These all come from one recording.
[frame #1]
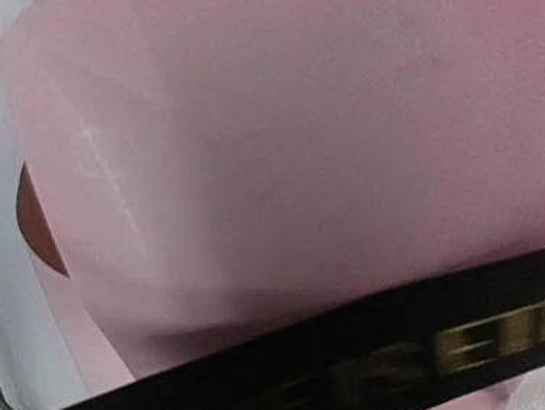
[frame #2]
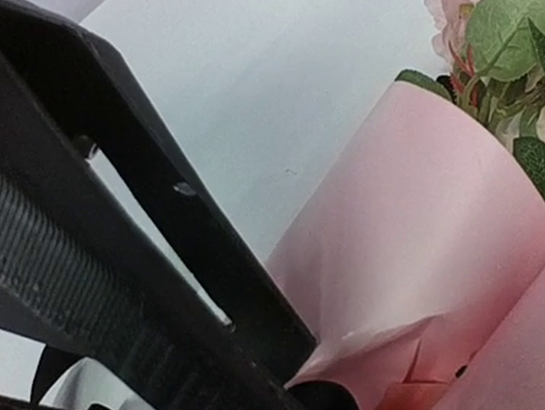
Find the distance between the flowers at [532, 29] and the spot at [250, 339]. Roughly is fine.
16 cm
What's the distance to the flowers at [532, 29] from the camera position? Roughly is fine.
17 cm
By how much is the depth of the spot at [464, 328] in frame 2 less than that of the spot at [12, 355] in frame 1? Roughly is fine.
40 cm
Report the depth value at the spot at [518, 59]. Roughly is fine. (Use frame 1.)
12 cm
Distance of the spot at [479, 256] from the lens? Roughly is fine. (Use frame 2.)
9 cm
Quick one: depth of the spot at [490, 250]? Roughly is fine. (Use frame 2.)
9 cm
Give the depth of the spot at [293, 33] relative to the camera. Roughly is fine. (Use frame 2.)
33 cm
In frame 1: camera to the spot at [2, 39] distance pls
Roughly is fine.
33 cm
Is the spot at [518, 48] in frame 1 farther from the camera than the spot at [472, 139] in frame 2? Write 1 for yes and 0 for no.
1
